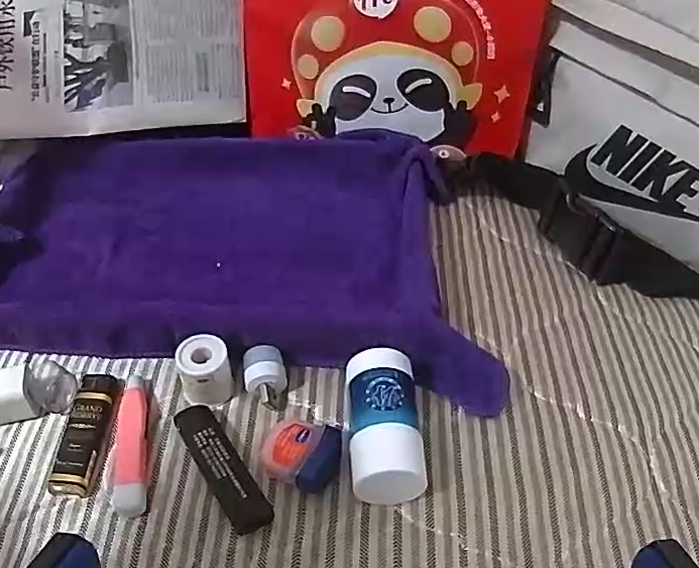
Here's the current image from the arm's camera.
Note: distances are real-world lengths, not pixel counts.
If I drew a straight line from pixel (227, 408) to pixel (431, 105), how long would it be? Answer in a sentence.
The distance is about 29.1 centimeters.

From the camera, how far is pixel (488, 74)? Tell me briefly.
46.3 centimeters.

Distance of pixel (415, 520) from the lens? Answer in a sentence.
The camera is 28.7 centimeters from pixel (415, 520).

